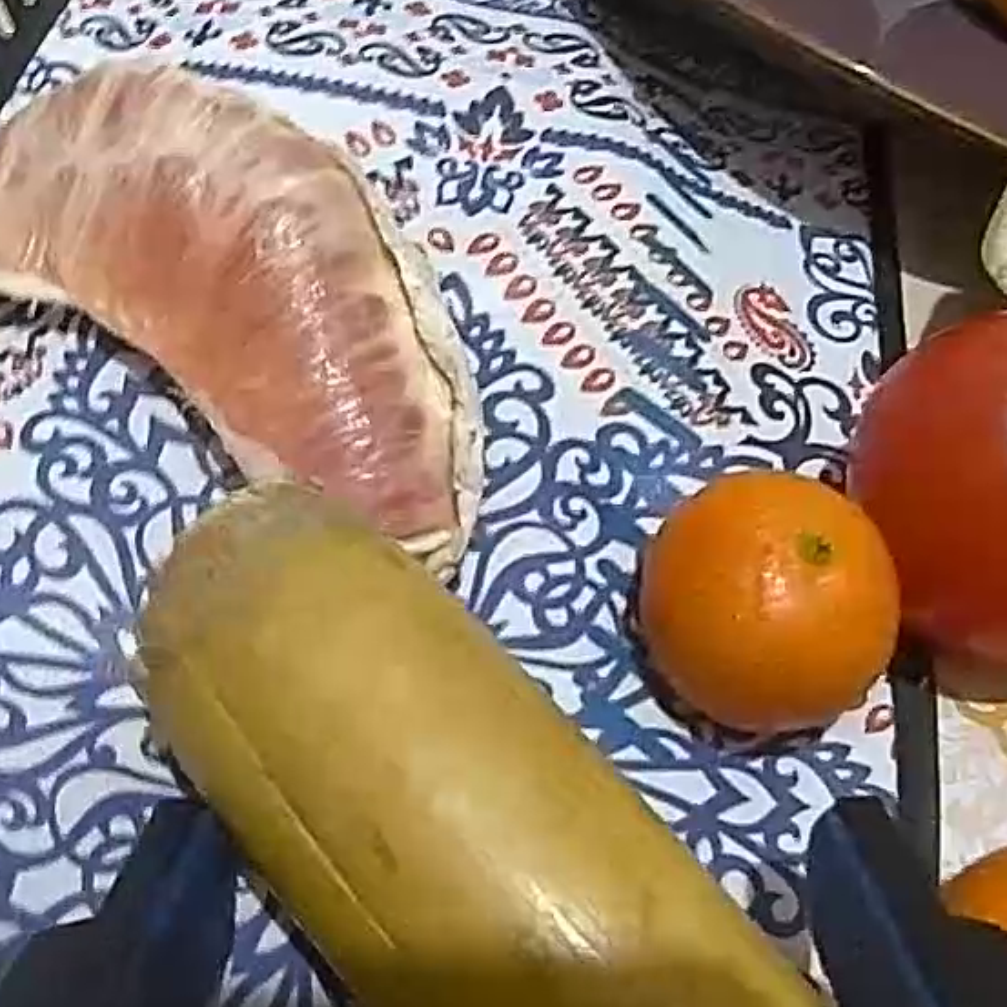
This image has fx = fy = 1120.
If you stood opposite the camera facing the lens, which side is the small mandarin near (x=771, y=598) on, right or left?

left

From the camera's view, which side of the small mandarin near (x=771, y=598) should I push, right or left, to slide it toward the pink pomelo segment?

right

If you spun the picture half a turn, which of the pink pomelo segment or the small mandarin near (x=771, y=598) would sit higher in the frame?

the small mandarin

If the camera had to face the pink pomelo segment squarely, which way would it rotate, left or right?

left

